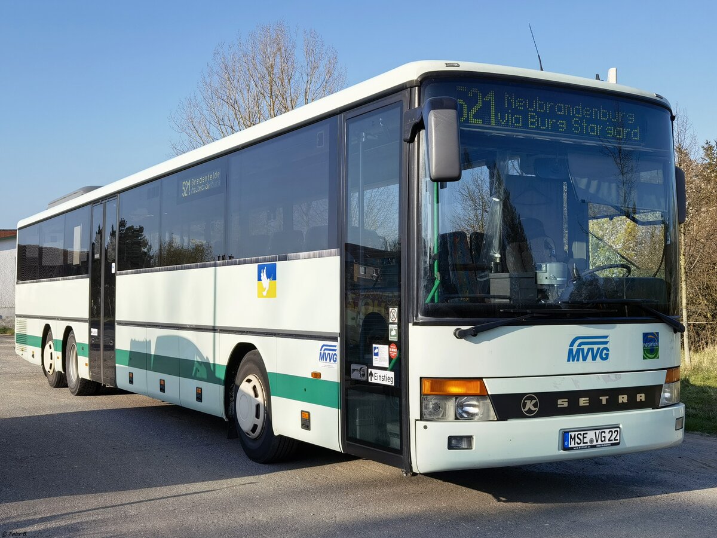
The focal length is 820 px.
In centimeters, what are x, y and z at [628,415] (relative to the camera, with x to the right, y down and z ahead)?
(205, 112, 628)

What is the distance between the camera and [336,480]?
7.44 meters

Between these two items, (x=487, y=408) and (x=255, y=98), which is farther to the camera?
(x=255, y=98)

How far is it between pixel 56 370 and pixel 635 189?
11726mm

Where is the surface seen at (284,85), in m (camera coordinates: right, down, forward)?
(-2.56, -6.36, 28.66)

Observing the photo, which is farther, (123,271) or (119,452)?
(123,271)

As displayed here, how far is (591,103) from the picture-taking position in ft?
21.3

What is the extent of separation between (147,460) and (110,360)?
4.27 meters

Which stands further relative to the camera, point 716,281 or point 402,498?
point 716,281

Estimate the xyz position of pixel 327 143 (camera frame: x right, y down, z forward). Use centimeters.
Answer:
(-28, -112, 733)

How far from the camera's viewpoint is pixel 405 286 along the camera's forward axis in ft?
20.0

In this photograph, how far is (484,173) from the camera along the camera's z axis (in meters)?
6.01

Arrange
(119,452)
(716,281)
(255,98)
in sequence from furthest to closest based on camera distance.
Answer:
1. (255,98)
2. (716,281)
3. (119,452)

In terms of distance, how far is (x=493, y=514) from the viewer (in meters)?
6.25

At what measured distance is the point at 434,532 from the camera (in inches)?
226

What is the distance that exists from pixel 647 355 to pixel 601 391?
1.85ft

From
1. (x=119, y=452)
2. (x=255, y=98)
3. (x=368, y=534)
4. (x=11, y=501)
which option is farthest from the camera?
(x=255, y=98)

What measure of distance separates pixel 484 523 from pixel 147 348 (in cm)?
633

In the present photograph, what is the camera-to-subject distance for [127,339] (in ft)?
38.5

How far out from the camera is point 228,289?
8953 millimetres

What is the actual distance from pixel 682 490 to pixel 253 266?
452 centimetres

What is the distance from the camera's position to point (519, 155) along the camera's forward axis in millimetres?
6125

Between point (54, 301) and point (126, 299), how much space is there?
4.12 metres
